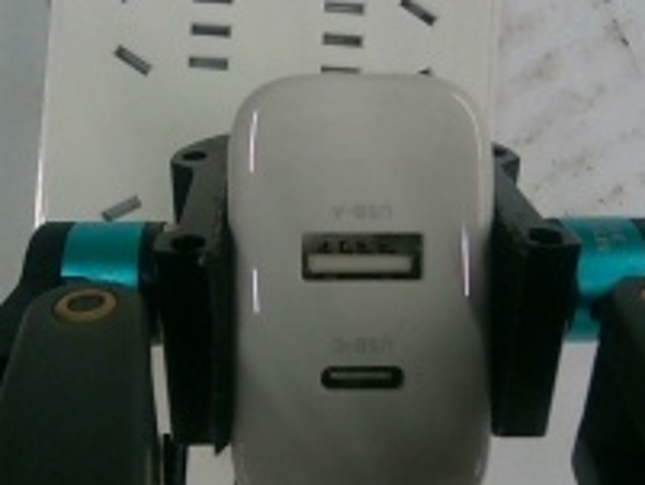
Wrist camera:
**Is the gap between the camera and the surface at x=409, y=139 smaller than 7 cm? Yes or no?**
no

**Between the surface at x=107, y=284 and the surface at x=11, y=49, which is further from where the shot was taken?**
the surface at x=11, y=49

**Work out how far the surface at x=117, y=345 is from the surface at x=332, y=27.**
8.5 cm

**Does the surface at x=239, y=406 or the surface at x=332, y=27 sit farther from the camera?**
the surface at x=332, y=27

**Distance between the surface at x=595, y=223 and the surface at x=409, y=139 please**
2.7 cm

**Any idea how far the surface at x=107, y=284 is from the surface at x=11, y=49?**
10.1 cm

